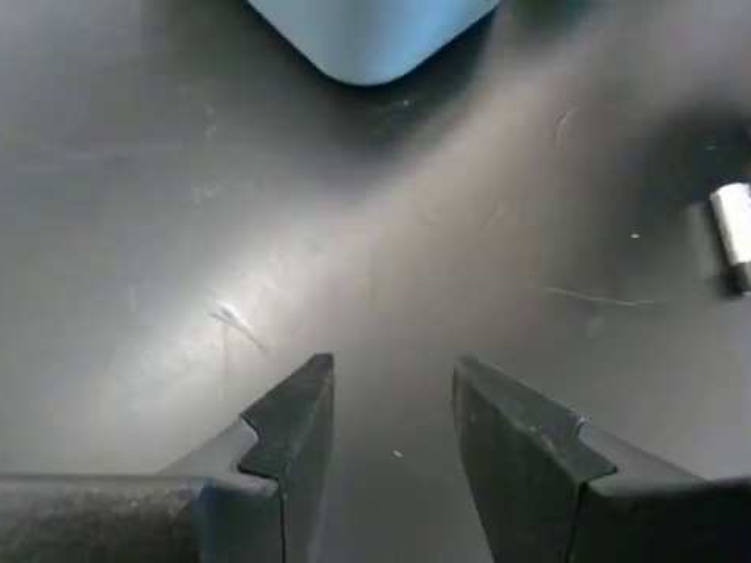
Quick question: up or down in the image to get the gripper closer to the teal bin at pixel 366,39?
Up.

Does pushing the gripper 5.9cm ahead make its fingertips undershoot the teal bin at pixel 366,39? Yes or no?
Yes.

